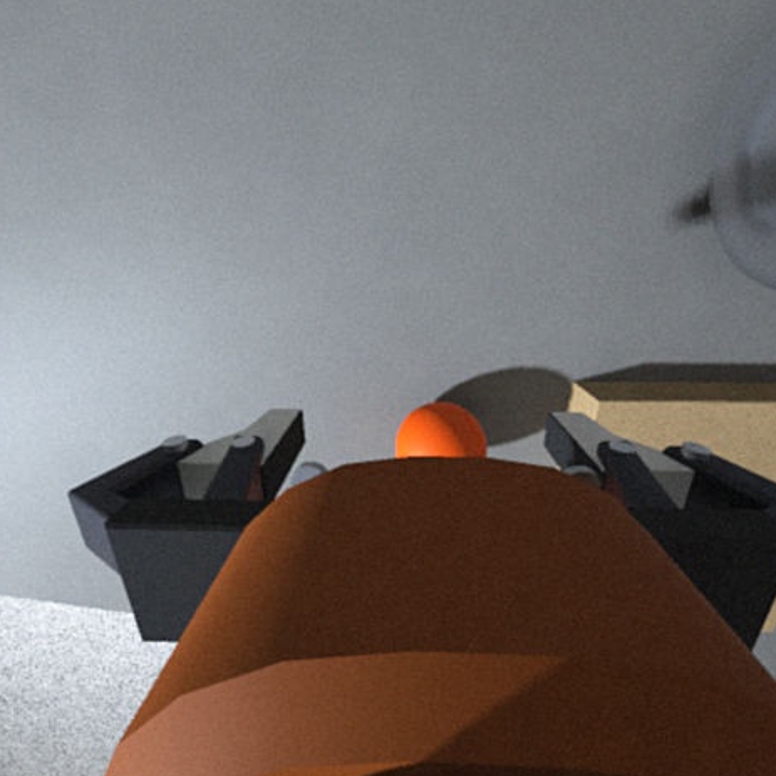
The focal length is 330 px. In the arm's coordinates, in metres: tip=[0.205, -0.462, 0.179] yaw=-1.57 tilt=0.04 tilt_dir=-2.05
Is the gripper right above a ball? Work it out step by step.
Ball: at (441, 433)
Going straight down, the gripper lands at: (408, 326)
Error right in the picture ≈ 0.017 m
Error up in the picture ≈ -0.050 m
Picture right, in the arm's axes = (cos(yaw), sin(yaw)) = (cos(-1.57), sin(-1.57)) = (0.001, -1.000)
Picture up, in the arm's axes = (-sin(yaw), cos(yaw)) = (1.000, 0.001)
Move = error right × picture right + error up × picture up = 0.017 × (0.001, -1.000) + (-0.050) × (1.000, 0.001) = (-0.050, -0.017) m
New position = tip + move = (0.205, -0.462) + (-0.050, -0.017) = (0.155, -0.479) m
Length of the move = √((-0.050)² + (-0.017)²) = 0.053 m
Lined up (within 0.02 m)? 0.053 ≥ 0.02, so no
